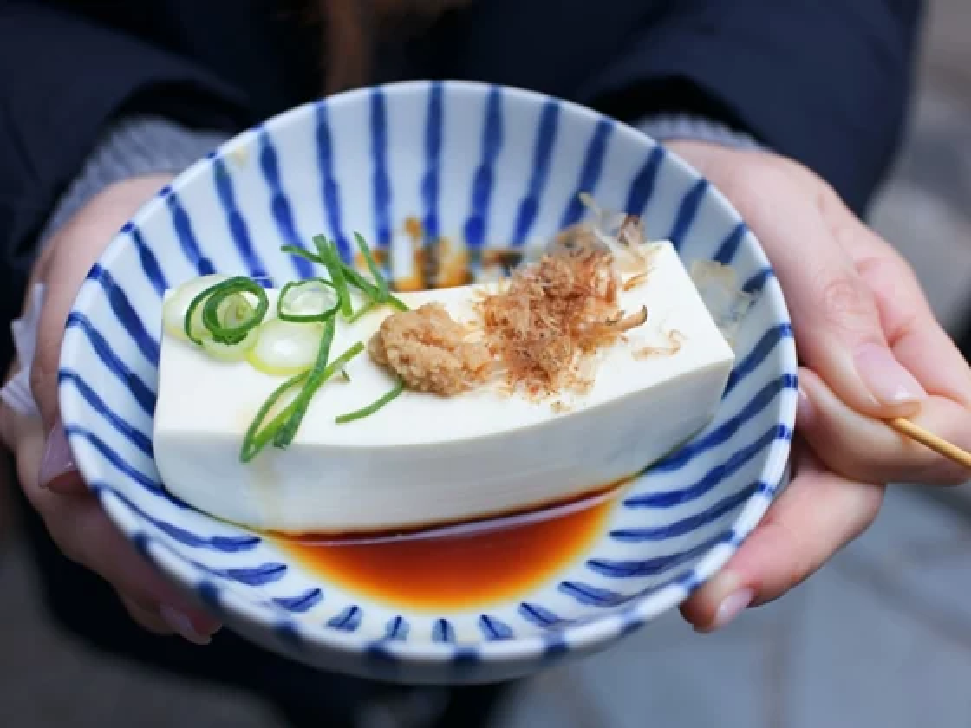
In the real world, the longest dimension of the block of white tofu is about 110 mm.
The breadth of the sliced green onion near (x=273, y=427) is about 5 mm.
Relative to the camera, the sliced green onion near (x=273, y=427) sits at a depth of 259 mm.
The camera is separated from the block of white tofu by 264 mm.
